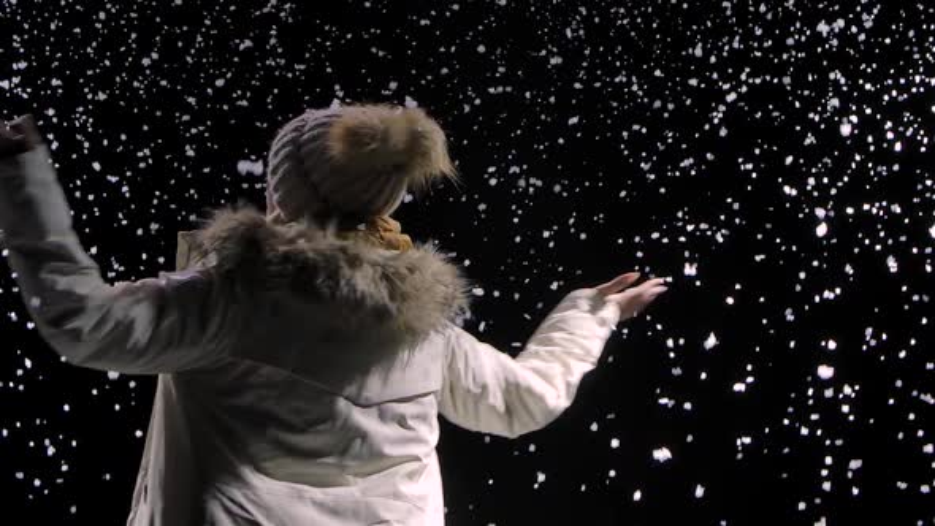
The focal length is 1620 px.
Q: Camera-to-fur trim collar range (m)?
A: It's roughly 2.46 m from the lens.
Q: Guess how far the knitted hat is from the lens. [m]
A: 2.56 m.
Q: 9 m: is the point at column 194, row 0 farther than that from the camera? Yes or no?
A: no
